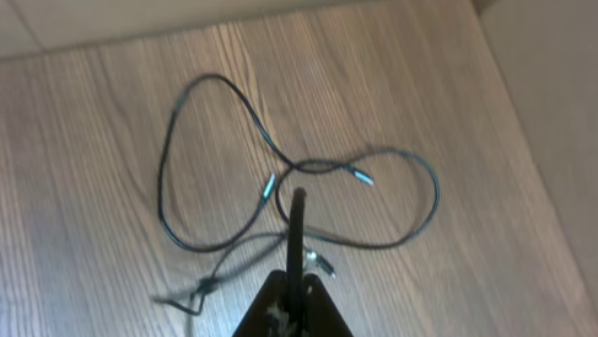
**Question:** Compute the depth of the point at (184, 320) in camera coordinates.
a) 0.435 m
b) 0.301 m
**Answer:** a

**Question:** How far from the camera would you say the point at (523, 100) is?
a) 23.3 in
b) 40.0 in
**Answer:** a

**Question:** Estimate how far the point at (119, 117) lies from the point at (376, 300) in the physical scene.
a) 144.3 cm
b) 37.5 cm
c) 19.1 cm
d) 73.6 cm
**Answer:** b

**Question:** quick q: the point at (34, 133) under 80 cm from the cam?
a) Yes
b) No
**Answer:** a

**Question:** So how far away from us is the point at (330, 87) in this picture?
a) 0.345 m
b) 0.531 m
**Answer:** b

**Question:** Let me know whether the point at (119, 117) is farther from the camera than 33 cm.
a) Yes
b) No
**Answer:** a

